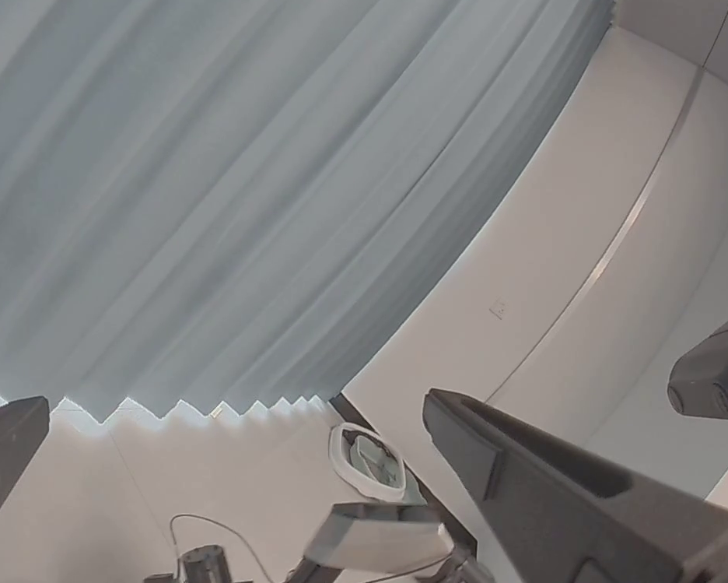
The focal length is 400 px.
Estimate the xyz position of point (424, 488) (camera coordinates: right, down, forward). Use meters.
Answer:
(0.338, 0.984, 2.061)

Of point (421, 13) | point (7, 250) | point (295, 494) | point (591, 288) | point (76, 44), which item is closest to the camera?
point (76, 44)

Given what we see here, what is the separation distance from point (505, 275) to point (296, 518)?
4.753 feet

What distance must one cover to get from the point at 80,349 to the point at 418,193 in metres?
0.98

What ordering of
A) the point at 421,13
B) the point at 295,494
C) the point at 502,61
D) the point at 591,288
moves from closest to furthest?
the point at 421,13 → the point at 502,61 → the point at 295,494 → the point at 591,288

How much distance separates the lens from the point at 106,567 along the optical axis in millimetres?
602

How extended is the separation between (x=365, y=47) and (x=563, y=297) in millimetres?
1742

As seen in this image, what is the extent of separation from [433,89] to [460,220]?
2.774ft

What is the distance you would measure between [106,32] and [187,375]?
83.7 centimetres

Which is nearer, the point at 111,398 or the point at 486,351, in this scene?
the point at 111,398

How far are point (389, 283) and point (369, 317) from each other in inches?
7.33

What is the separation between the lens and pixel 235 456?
1227 mm

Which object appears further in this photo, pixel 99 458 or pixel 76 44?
pixel 99 458

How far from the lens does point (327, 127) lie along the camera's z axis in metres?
0.72

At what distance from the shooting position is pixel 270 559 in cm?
99.0

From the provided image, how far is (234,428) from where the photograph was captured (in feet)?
4.38

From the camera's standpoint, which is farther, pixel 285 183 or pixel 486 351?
pixel 486 351

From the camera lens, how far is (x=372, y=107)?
2.559 feet

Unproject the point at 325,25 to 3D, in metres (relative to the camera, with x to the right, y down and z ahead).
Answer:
(-0.038, -0.410, 0.551)

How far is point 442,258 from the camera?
6.140ft

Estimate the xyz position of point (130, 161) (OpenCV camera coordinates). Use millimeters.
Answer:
(-278, -153, 415)

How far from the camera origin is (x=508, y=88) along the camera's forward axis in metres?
1.23

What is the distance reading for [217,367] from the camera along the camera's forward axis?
1.07 metres
